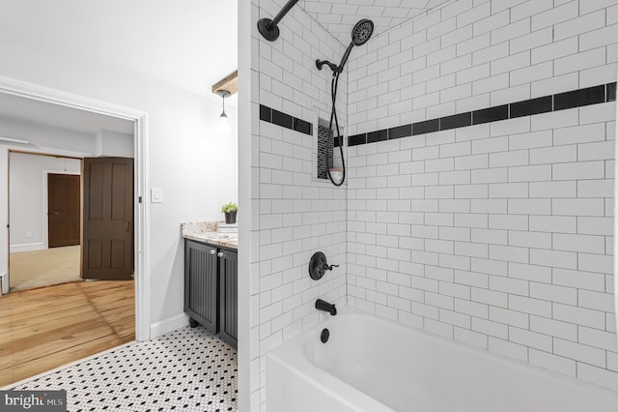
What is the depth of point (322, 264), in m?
1.600
